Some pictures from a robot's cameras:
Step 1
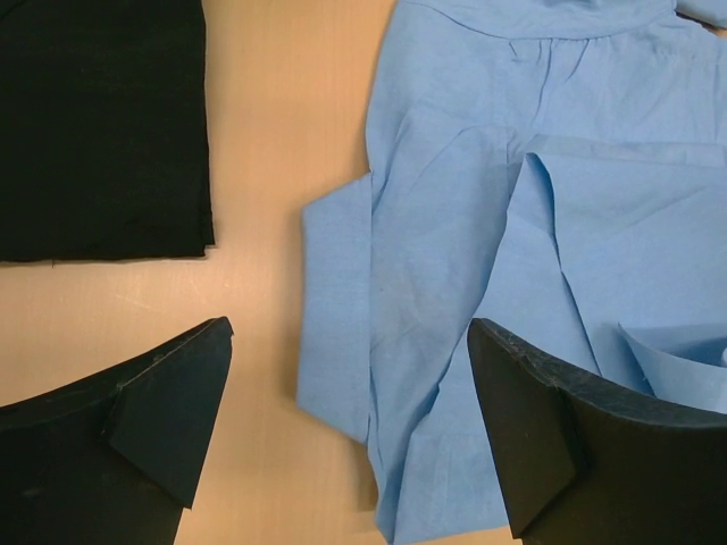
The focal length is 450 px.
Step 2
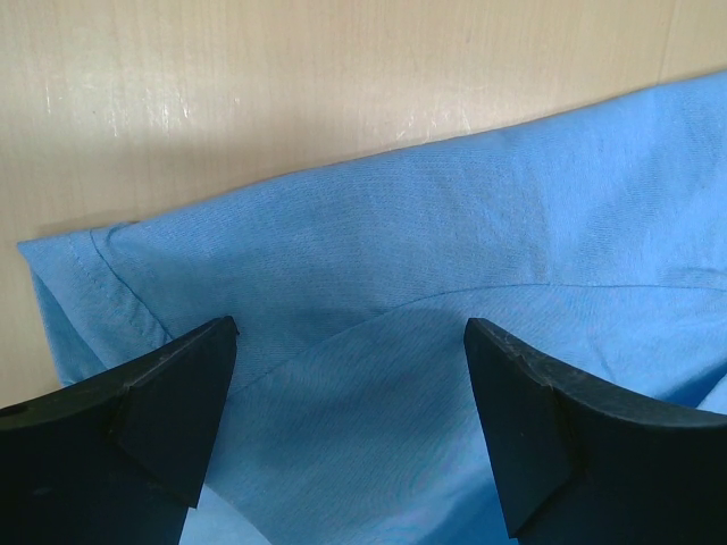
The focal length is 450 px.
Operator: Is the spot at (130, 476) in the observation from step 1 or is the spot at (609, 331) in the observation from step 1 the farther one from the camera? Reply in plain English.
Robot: The spot at (609, 331) in the observation from step 1 is more distant.
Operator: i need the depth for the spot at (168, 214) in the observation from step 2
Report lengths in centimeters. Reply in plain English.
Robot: Maybe 13.1 centimetres.
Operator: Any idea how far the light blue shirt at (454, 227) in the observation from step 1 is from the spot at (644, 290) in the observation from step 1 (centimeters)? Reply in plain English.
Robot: They're about 14.6 centimetres apart.
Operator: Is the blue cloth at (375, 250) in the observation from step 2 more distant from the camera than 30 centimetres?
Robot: no
